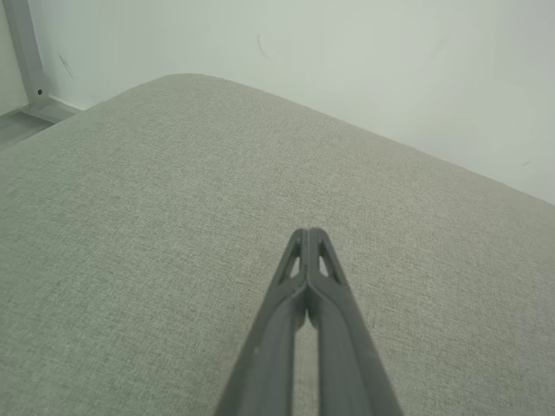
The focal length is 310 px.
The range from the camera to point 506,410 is 18 cm.
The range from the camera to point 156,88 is 41 cm.
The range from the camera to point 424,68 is 52 cm.
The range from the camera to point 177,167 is 28 cm.
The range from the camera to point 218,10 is 57 cm.
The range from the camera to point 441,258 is 25 cm.
